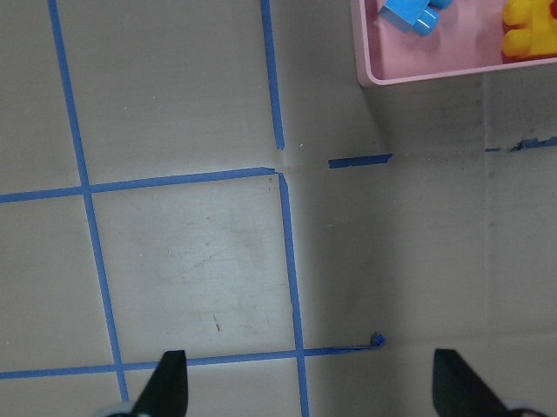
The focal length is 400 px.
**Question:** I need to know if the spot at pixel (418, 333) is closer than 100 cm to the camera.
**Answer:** yes

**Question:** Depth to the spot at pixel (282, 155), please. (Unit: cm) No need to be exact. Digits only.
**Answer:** 48

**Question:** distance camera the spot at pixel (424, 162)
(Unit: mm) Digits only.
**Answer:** 473

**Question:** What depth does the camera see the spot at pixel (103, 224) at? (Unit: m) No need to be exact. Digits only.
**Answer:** 0.50

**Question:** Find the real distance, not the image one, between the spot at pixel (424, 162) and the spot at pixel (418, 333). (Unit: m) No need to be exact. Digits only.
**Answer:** 0.22

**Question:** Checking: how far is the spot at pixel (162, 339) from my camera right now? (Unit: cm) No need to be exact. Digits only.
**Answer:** 52

